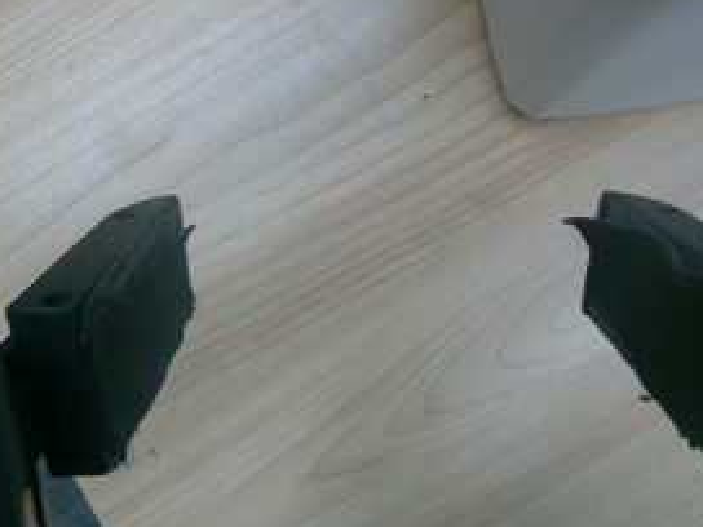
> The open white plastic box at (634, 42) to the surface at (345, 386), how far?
13.6 centimeters
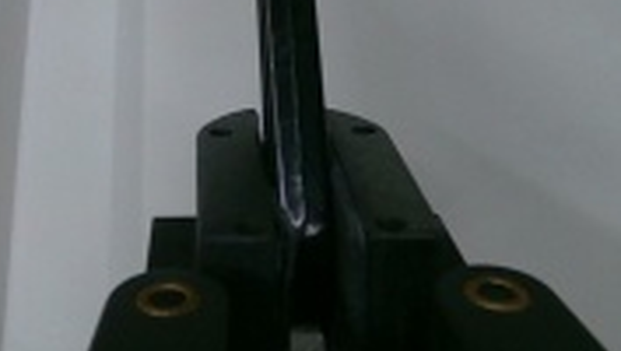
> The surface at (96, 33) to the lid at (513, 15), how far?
9.8 centimeters
